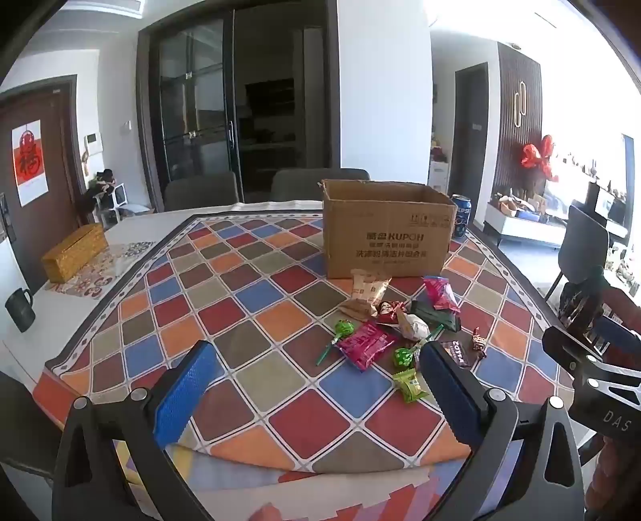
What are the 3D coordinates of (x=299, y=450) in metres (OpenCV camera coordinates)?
(-0.018, 0.180, 0.203)

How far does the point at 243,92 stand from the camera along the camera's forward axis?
2186 millimetres

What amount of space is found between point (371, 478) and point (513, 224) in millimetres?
2607

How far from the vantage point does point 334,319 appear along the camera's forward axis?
0.369m

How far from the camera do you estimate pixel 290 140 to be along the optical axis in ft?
8.471

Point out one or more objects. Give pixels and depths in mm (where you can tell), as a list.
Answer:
- dark mug (20, 308)
- blue Pepsi can (462, 214): 558 mm
- small green candy (410, 384): 249 mm
- yellow woven tissue box (74, 252)
- open cardboard box (384, 237): 399 mm
- pink packet (367, 344): 304 mm

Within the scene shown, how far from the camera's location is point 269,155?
2703mm

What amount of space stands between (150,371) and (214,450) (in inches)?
6.34

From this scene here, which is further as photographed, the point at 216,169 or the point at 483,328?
the point at 216,169

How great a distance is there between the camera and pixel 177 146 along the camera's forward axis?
5.040ft

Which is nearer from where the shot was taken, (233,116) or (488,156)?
(233,116)

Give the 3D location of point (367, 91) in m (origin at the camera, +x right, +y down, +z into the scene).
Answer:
(0.303, -1.104, 1.186)

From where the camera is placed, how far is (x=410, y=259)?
16.72 inches

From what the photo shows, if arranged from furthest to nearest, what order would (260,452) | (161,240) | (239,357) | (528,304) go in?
(161,240) → (528,304) → (239,357) → (260,452)

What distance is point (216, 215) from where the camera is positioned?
79.5cm

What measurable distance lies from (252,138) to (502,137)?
284.5cm

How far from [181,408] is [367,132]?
63.33 inches

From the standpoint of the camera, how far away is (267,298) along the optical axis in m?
0.411
